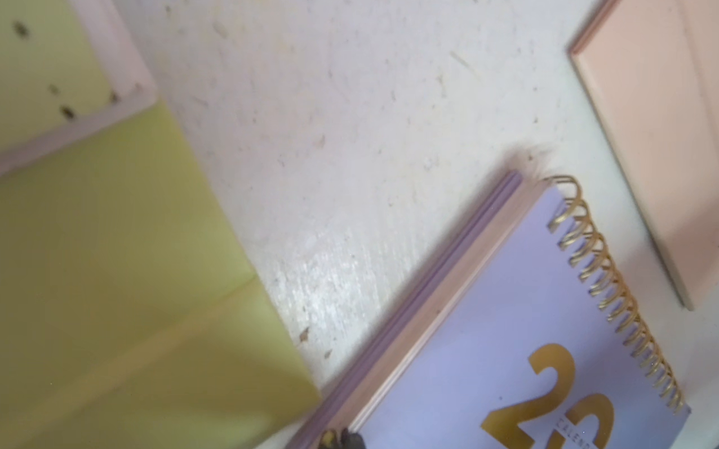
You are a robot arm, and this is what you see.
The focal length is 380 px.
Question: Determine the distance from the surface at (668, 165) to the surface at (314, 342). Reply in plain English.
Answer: Around 5.6 inches, point to point.

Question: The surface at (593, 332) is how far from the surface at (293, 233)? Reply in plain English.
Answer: Close to 4.5 inches.

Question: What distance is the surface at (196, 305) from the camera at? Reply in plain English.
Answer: I'd estimate 2.9 inches.

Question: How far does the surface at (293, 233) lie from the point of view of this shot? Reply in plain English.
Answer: About 3.3 inches.

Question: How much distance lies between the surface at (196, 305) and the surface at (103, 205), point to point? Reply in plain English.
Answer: Approximately 1.0 inches.

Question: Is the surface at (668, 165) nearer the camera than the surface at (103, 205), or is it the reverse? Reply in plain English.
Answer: It's the surface at (103, 205).

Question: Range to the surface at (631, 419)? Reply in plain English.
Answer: Close to 6.4 inches.

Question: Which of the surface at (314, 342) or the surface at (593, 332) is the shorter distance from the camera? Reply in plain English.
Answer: Going with the surface at (314, 342).

